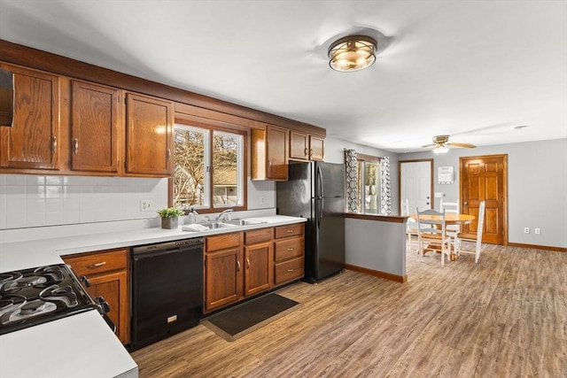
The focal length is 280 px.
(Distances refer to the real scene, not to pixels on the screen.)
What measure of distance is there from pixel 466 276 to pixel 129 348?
4326 mm

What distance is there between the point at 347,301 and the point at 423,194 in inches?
201

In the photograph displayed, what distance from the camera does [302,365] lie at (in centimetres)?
209

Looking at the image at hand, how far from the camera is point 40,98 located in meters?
2.03

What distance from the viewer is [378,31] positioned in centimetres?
177

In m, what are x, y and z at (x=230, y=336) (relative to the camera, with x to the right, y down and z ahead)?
(-0.46, 1.29, 2.45)

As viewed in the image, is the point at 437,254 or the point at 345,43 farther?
the point at 437,254

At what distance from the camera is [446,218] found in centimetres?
501

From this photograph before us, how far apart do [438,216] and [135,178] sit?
485 cm

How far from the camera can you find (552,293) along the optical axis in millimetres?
3455

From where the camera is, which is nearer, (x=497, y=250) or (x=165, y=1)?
(x=165, y=1)

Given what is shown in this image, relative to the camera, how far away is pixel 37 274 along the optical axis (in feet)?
4.66

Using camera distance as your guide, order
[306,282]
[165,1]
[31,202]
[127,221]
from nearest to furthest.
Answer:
[165,1]
[31,202]
[127,221]
[306,282]

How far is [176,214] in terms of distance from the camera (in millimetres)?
2797

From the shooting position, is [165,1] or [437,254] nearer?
[165,1]

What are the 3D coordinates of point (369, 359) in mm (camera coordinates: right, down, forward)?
(664, 1314, 2164)

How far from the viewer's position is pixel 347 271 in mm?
4328

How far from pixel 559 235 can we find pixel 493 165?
5.84 feet

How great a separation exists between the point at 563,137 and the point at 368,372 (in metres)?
6.28

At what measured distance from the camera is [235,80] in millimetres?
2592

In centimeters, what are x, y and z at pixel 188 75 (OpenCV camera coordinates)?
(-84, -100, 249)

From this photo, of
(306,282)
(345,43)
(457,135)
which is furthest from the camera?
(457,135)

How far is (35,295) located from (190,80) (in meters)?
2.04
